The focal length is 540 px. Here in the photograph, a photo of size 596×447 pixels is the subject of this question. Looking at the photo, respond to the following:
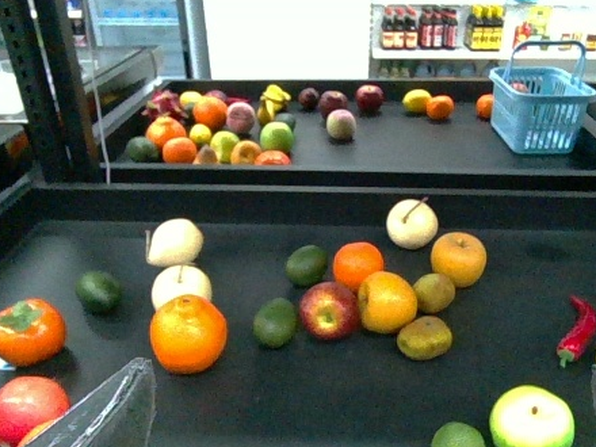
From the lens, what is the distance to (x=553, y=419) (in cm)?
51.7

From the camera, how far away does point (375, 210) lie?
1.02 metres

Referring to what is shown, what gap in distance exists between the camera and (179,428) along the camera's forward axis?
1.989 feet

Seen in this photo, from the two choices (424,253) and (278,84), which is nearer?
(424,253)

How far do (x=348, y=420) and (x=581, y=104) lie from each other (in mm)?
1163

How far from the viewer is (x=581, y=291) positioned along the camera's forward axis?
81.0 centimetres

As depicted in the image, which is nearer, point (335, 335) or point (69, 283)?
point (335, 335)

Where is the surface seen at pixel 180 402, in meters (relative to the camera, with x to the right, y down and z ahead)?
(-0.140, 0.216, 0.641)

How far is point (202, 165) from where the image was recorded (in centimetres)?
113.9

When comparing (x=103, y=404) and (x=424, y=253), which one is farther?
(x=424, y=253)

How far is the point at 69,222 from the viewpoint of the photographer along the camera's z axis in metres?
1.06

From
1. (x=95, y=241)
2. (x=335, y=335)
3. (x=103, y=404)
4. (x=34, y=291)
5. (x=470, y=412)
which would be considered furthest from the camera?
(x=95, y=241)

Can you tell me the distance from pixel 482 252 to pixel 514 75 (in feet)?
3.45

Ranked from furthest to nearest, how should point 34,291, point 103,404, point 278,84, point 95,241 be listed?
point 278,84 > point 95,241 > point 34,291 > point 103,404

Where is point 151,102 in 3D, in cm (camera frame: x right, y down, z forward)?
(-44.1, -36.3, 167.3)

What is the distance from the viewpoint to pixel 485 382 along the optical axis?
0.65 metres

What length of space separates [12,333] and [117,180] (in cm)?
53.3

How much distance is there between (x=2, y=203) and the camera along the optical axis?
98.8cm

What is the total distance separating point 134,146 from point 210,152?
0.18 metres

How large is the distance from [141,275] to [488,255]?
583mm

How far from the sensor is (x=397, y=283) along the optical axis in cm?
74.2

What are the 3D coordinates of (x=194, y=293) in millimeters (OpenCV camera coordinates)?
(-141, 96, 742)

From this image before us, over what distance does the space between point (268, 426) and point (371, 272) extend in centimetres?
29.2
